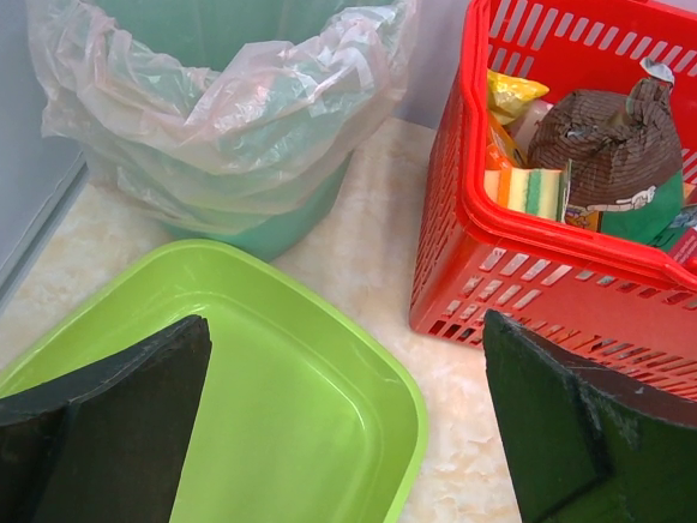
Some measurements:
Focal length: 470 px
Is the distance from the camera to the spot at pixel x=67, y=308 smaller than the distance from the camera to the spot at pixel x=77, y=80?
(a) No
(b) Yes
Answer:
a
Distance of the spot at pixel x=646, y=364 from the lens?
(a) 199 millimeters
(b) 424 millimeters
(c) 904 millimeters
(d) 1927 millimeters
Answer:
b
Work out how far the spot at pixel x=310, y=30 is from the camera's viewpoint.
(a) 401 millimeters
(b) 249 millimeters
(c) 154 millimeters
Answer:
a
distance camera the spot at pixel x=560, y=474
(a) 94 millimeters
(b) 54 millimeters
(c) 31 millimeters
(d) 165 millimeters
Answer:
a
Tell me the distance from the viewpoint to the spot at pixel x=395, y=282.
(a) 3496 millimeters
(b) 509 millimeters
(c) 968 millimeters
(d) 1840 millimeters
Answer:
b
